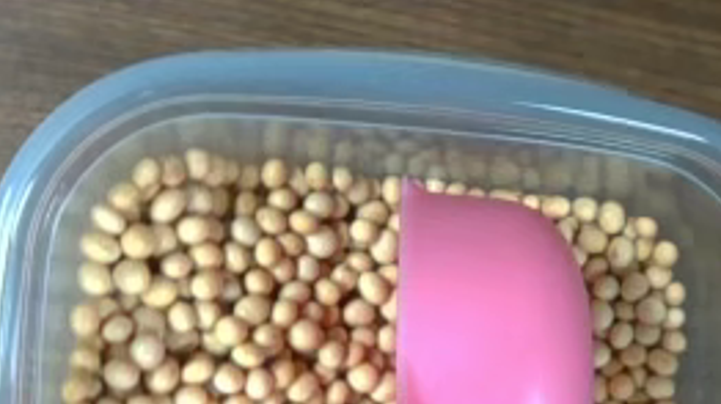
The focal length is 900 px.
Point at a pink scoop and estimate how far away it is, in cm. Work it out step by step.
Position in the image: (491, 306)
Opposite edges: (400, 373), (593, 373)
Size in the image = 593 − 400 = 193 px
Actual size ≈ 3.2 cm
Depth = focal length × actual size ÷ size in the image = 900 × 3.2 ÷ 193 = 14.9 cm
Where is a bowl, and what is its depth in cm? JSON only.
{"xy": [430, 119], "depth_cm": 16.9}
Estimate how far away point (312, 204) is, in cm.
17.9
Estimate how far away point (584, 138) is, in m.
0.178
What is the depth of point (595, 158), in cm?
18.5
